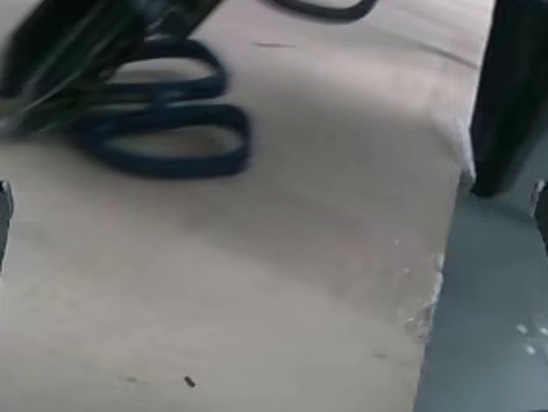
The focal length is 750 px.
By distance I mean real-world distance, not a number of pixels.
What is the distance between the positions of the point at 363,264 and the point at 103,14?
0.435 feet

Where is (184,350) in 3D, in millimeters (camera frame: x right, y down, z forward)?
(-29, 46, 243)

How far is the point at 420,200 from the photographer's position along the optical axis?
0.321 meters

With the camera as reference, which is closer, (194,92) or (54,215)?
(54,215)

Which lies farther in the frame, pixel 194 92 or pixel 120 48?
pixel 194 92

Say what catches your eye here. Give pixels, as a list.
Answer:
- scissors (112, 95)

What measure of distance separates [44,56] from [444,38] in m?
0.238

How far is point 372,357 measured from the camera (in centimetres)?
26.0

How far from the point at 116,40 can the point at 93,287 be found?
0.087 metres

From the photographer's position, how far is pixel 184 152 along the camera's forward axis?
30.6 cm

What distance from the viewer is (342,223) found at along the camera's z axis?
30.1 centimetres

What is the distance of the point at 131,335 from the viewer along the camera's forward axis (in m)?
0.242

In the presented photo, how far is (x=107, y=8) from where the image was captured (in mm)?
257

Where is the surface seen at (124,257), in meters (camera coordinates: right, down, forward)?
(-0.053, 0.018, 0.262)

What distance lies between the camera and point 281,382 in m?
0.245

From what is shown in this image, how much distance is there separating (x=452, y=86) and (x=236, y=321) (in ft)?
0.644

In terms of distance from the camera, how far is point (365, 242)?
297mm
